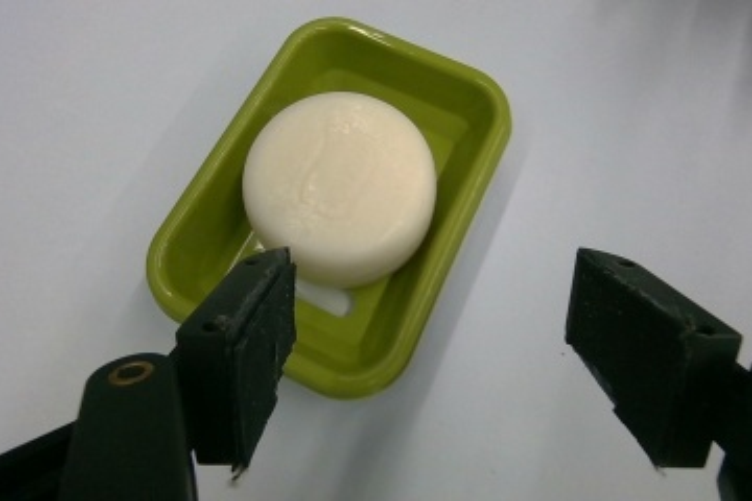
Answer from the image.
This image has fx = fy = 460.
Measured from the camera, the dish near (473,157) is 17 cm away.
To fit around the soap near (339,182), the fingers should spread 6 cm.
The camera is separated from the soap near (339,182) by 14 cm.
